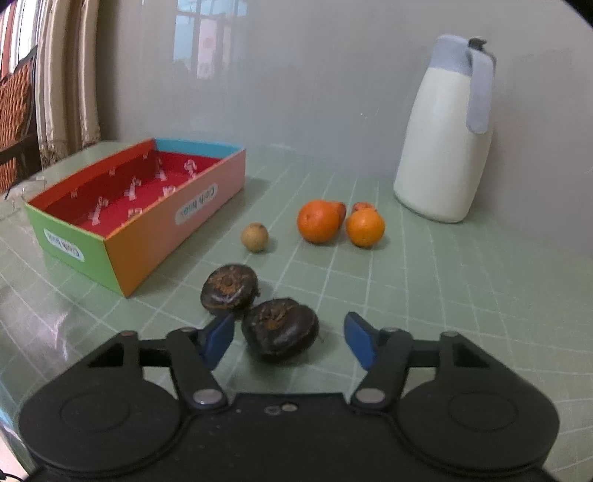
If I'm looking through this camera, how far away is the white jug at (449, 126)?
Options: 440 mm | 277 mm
277 mm
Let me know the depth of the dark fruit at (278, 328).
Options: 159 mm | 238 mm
159 mm
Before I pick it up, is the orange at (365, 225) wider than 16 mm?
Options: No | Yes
Yes
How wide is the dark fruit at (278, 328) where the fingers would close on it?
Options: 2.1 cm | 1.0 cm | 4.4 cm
4.4 cm
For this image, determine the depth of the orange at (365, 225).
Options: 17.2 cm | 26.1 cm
26.1 cm
